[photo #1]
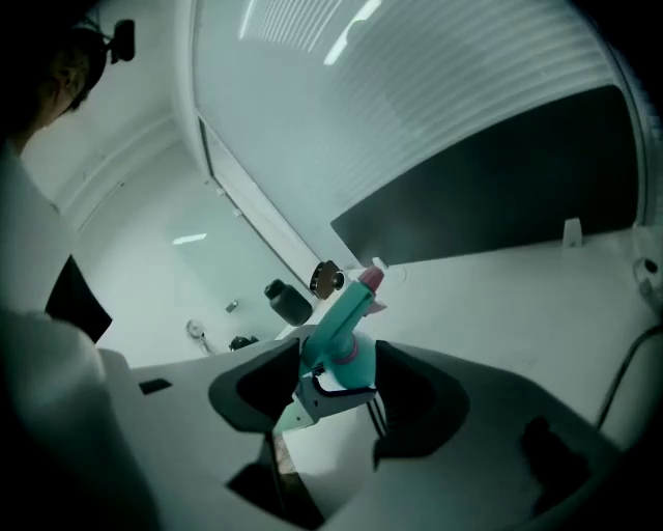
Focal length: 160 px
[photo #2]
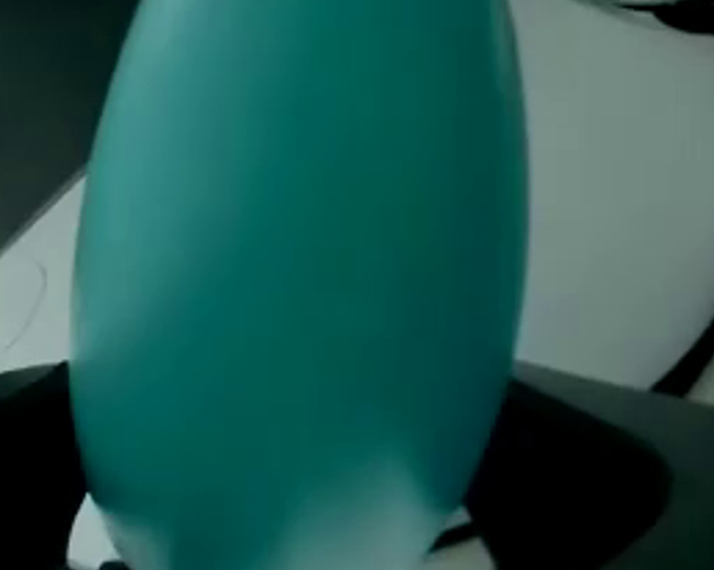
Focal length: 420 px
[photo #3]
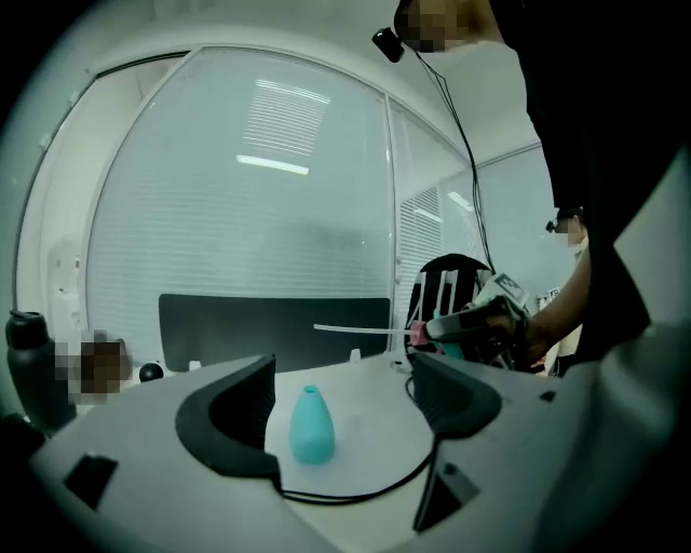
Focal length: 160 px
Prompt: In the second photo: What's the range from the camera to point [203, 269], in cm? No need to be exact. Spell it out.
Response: Five centimetres.

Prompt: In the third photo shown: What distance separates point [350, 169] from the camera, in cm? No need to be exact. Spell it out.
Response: Sixty-five centimetres.

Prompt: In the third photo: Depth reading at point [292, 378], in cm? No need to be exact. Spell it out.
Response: Forty-five centimetres.

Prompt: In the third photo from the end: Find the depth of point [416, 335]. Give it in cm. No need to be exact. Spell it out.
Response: Twenty-eight centimetres.

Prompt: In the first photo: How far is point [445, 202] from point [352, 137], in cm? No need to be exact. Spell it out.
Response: Twenty-eight centimetres.

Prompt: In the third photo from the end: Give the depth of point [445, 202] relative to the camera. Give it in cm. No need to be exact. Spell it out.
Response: Twenty-seven centimetres.

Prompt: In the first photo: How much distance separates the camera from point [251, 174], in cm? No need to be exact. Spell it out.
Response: Eighty centimetres.

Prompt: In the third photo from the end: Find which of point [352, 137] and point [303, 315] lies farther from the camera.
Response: Point [303, 315].

